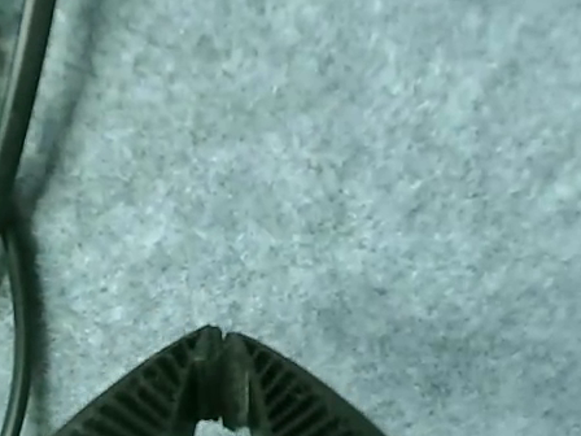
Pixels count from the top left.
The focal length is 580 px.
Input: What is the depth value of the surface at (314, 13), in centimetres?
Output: Estimated at 12.1 cm.
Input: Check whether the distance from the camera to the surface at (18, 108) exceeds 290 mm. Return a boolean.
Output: False
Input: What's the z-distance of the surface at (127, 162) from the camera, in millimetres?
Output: 129 mm, roughly.
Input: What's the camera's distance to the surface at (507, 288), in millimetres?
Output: It's about 140 mm away.
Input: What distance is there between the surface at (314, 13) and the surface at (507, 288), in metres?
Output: About 0.077 m, straight-line.
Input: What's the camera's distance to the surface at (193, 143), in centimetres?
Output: 12.8 cm.
